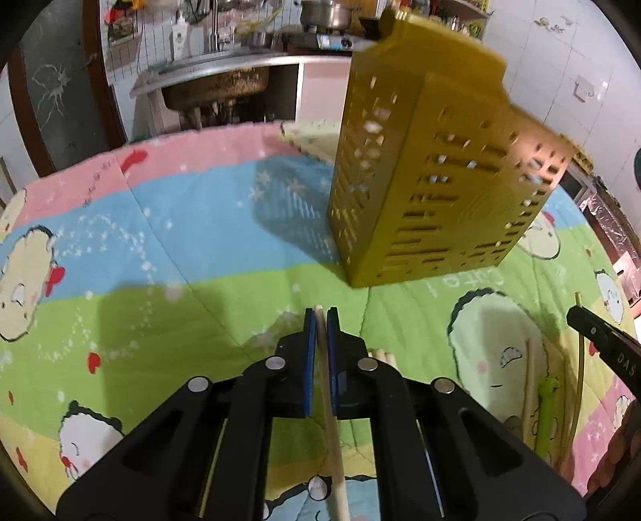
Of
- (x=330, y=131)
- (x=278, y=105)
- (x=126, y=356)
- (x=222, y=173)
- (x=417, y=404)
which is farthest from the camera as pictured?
(x=278, y=105)

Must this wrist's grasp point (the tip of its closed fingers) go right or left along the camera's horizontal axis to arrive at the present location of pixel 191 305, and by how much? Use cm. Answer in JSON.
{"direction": "left", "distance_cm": 7.9}

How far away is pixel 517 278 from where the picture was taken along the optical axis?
0.176 meters

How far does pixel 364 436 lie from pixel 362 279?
9.3 cm

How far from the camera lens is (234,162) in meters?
0.213

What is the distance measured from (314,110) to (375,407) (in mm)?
1141

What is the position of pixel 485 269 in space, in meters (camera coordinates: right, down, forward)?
(0.143, 0.012, 0.180)

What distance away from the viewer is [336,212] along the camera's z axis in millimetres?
169

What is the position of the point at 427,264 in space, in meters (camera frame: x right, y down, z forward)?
(0.071, 0.006, 0.153)

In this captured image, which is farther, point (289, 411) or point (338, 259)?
point (338, 259)

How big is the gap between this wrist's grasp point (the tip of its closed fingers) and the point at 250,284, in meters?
0.050

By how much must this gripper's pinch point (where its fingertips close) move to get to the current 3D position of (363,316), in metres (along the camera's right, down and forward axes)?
(0.026, 0.003, 0.015)

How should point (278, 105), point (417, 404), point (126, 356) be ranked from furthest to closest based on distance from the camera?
point (278, 105), point (126, 356), point (417, 404)

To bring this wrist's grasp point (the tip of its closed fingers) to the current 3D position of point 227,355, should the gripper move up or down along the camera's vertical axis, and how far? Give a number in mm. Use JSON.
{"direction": "down", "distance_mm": 21}

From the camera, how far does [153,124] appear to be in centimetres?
61.3

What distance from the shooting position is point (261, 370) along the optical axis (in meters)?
0.073

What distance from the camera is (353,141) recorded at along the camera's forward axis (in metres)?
0.127

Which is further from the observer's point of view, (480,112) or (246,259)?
(246,259)

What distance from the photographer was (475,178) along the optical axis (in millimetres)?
100

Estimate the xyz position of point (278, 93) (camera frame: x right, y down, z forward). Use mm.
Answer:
(-185, -704, 907)

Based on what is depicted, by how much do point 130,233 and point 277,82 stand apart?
99.9cm

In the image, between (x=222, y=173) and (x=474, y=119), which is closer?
(x=474, y=119)

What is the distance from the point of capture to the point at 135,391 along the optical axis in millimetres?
97

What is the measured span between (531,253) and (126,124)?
5.317 feet

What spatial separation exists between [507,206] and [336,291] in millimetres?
125

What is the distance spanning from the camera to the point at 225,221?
174 millimetres

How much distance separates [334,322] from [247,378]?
4.8 cm
